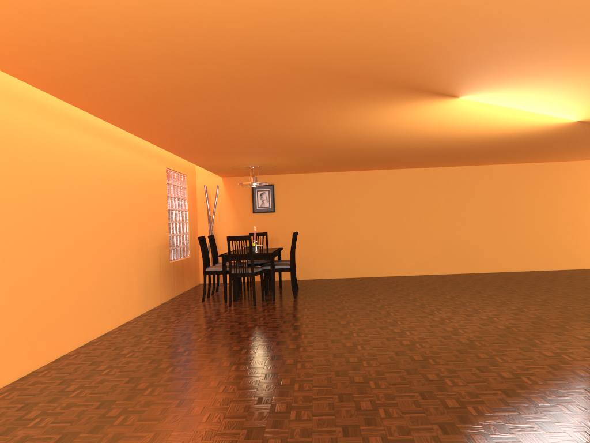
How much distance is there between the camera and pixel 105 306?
181 inches

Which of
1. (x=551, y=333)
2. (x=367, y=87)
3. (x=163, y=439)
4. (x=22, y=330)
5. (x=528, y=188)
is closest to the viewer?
(x=163, y=439)

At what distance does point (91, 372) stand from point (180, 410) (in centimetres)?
106

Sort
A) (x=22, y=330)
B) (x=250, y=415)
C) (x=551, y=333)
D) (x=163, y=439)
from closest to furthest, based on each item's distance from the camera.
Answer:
(x=163, y=439) < (x=250, y=415) < (x=22, y=330) < (x=551, y=333)

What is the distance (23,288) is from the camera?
333 centimetres

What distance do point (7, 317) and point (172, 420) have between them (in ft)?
4.73

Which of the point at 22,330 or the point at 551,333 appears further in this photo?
the point at 551,333

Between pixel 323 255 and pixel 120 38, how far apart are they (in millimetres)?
6365

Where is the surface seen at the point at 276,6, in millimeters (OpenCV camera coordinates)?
(-67, -795, 1892)

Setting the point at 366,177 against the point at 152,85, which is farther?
the point at 366,177

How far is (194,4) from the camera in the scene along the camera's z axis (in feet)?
6.06

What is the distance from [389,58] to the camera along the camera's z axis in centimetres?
256

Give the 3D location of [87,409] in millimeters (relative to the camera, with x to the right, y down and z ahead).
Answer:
(-1070, 966, 2633)

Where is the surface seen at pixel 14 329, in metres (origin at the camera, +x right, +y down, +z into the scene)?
(-1.77, 0.68, 3.22)

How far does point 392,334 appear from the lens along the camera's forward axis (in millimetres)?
4061

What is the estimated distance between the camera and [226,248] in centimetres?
832

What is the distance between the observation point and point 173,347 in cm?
392

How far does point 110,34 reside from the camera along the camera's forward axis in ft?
6.87

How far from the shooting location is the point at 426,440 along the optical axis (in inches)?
82.4

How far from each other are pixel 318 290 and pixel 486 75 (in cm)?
439

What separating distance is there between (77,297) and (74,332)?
0.90 feet

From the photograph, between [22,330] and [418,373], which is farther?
[22,330]

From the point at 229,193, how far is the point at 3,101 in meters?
5.17
